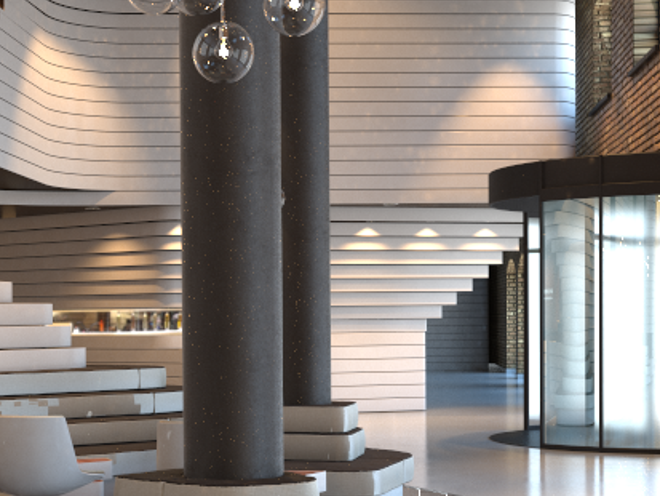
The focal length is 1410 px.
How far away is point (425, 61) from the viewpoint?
18.0 metres

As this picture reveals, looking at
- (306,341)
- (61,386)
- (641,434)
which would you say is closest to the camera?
(306,341)

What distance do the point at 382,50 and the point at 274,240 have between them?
13.0 meters

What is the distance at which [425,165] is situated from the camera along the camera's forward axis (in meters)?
18.0

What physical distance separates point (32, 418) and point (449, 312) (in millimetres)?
27371

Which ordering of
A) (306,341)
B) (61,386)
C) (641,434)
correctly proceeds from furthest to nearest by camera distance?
(641,434) → (61,386) → (306,341)

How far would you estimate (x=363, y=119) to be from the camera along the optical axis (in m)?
17.8

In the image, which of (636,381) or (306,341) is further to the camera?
(636,381)

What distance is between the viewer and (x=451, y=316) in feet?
114

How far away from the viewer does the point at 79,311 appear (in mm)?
19173

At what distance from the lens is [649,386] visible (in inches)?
529

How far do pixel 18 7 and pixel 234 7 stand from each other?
10.7 meters

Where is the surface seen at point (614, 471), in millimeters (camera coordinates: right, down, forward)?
(2328, 1852, 11915)

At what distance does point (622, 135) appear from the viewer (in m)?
16.6

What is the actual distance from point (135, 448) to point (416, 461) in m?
3.51

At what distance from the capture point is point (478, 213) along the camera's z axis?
19.1 metres

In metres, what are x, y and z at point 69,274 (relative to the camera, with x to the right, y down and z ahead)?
(-3.48, 0.34, 18.64)

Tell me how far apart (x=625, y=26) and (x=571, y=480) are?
6.76m

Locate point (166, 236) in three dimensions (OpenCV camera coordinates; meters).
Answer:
(-2.08, -0.15, 17.96)

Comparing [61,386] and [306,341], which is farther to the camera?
[61,386]

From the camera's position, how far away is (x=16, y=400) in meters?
10.0

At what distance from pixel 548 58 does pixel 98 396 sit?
31.5 feet
